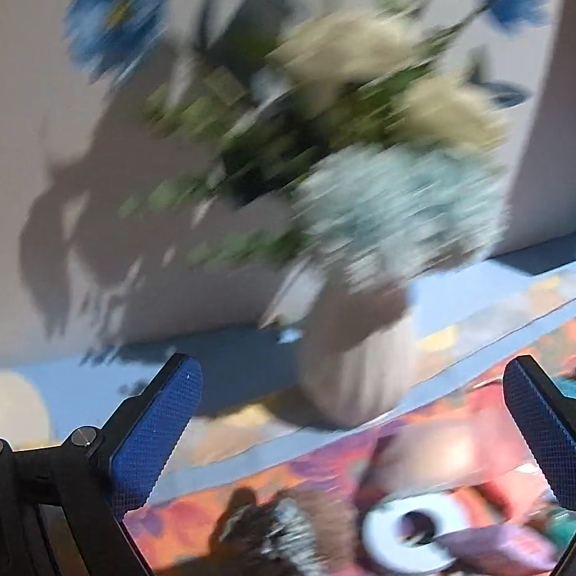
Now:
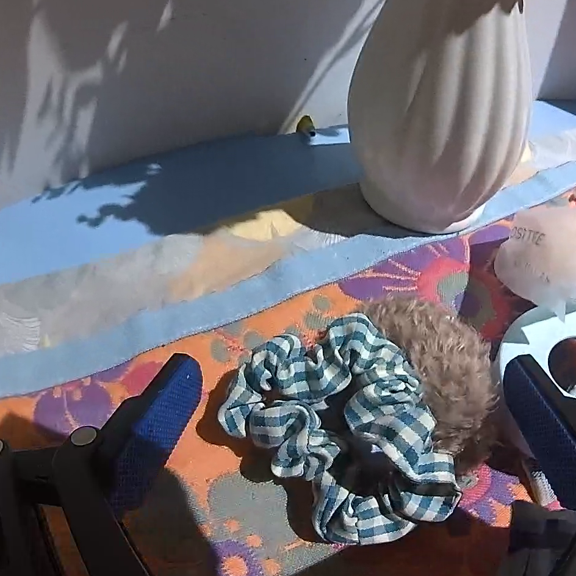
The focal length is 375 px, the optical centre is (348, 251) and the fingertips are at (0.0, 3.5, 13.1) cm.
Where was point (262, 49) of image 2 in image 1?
[244, 271]
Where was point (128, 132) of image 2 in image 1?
[150, 322]
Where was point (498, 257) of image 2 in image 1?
[385, 454]
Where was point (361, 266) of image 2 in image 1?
[303, 452]
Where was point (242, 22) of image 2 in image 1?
[226, 255]
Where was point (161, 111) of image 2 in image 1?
[173, 311]
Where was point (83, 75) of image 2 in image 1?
[112, 290]
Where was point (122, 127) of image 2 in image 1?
[146, 319]
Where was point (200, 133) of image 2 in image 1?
[202, 323]
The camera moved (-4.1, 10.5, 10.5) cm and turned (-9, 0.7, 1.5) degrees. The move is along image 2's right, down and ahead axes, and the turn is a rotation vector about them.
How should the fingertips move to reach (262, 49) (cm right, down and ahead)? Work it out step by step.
In image 1: (244, 271)
Lens distortion: too large to triangulate
Estimated depth ≈ 22.0 cm
Right of the camera ≈ -5.8 cm
Down from the camera ≈ -13.5 cm
Offset = (right, down, depth) − fingertips = (-5.8, -13.5, 22.0) − (0.0, 3.5, 13.1) = (-5.8, -17.0, 8.9) cm
Is that point where the fingertips would close? no
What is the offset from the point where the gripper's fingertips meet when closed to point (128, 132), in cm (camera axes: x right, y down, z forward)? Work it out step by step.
In image 1: (150, 322)
Lens distortion: too large to triangulate
Estimated depth ≈ 21.7 cm
Right of the camera ≈ -15.2 cm
Down from the camera ≈ -8.2 cm
Offset = (right, down, depth) − fingertips = (-15.2, -8.2, 21.7) − (0.0, 3.5, 13.1) = (-15.2, -11.7, 8.6) cm
Is that point where the fingertips would close? no
